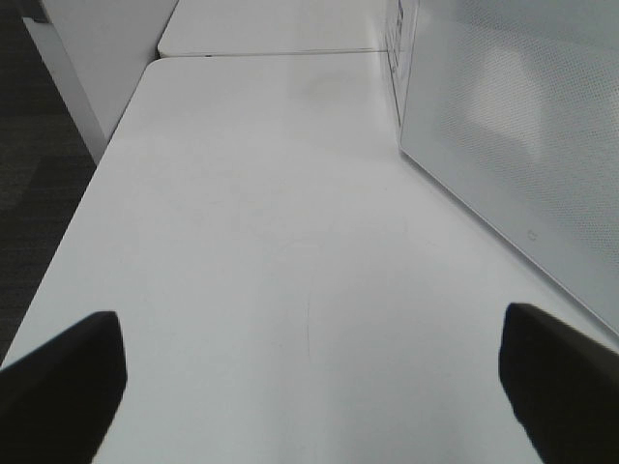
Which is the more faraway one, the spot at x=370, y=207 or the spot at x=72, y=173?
My answer is the spot at x=72, y=173.
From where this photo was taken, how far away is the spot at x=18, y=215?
Roughly 154.7 centimetres.
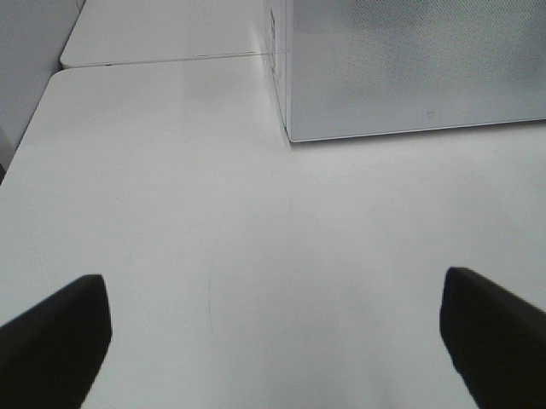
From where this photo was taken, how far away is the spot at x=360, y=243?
Roughly 44.2 centimetres.
